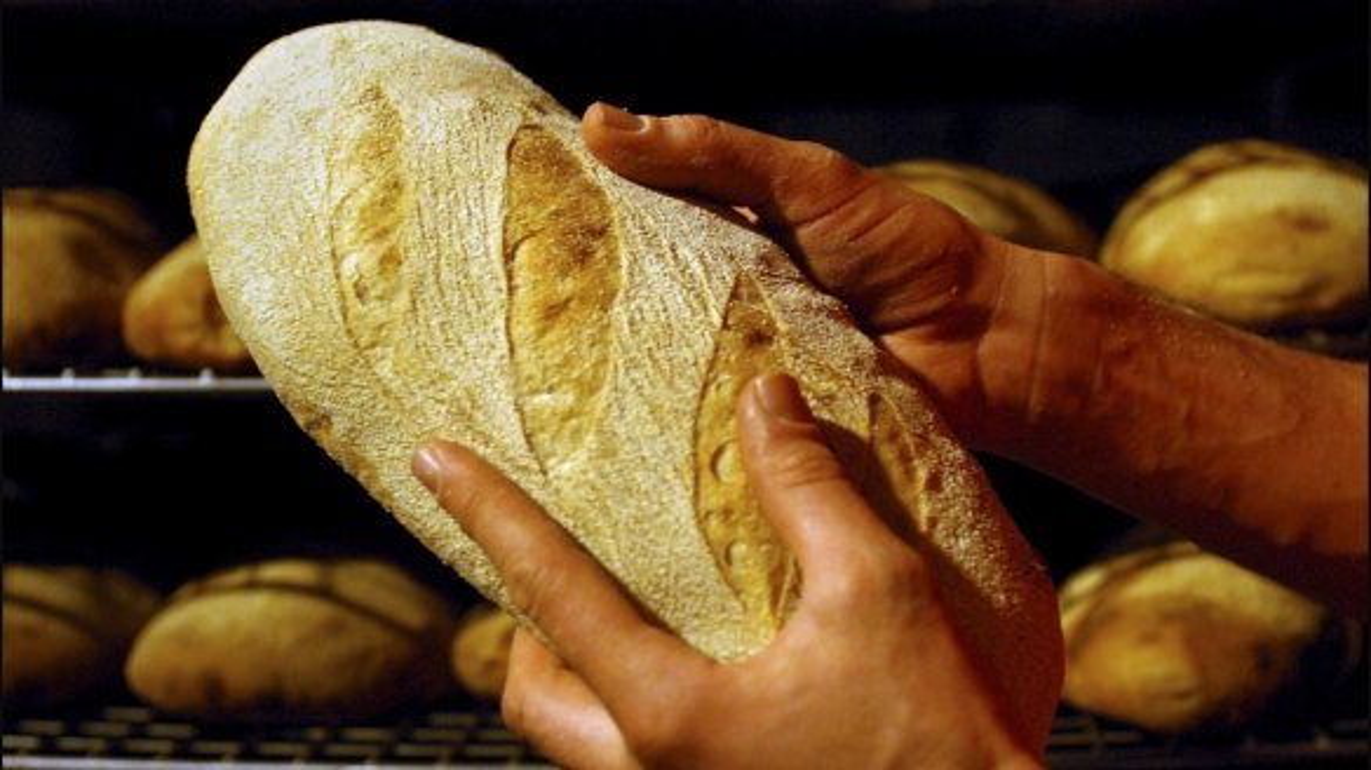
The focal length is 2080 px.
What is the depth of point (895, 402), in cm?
65.9
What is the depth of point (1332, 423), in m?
0.71
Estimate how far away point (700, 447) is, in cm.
63.5
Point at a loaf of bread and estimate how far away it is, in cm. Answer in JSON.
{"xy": [569, 339], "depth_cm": 64.6}
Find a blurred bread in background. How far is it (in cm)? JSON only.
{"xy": [296, 644], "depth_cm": 103.2}
